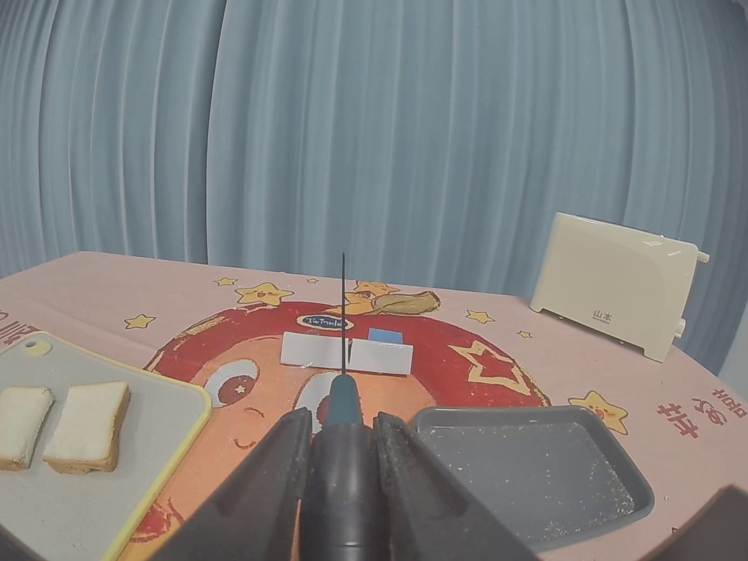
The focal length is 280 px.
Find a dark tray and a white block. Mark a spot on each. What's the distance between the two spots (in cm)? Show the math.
Dark tray: at (552, 471), depth ~ 13.3 cm
White block: at (368, 356), depth ~ 24.0 cm
Offset across the image ~ 12.8 cm
Depth offset = 24.0 - 13.3 = 10.7 cm
Straight-line distance = sqrt(offset across the image**2 + depth offset**2) = sqrt(12.8**2 + 10.7**2) = 16.7 cm
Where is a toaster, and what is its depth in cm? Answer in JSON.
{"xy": [602, 275], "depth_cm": 30.4}
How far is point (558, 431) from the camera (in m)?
0.165
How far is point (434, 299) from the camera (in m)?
0.424
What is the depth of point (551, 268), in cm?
37.0
